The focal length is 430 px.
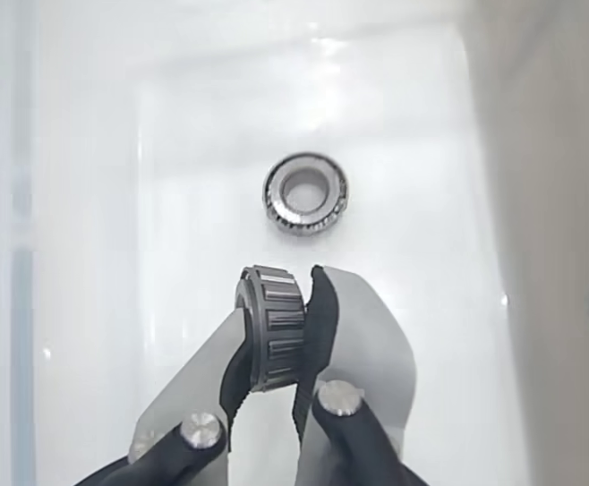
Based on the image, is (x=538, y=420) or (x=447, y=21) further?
(x=447, y=21)

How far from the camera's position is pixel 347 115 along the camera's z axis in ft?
0.73

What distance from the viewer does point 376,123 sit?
219 millimetres

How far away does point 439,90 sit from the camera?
0.722 feet

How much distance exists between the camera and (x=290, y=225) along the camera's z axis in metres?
0.19

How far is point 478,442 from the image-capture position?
17.8 cm

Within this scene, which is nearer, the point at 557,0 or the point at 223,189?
the point at 557,0

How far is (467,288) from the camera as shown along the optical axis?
19.5cm

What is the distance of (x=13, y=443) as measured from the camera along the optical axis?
10.1cm

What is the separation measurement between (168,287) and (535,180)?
0.17 meters

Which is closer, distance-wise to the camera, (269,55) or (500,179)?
(500,179)

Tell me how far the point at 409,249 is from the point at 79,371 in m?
0.17

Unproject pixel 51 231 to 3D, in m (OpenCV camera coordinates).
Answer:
(-0.128, -0.007, 0.217)

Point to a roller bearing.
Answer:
(272, 333)

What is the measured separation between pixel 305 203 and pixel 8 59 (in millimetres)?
123

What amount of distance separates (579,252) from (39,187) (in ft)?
0.81

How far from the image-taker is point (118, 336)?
20.1cm

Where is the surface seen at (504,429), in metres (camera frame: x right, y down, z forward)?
(0.090, 0.079, 0.179)
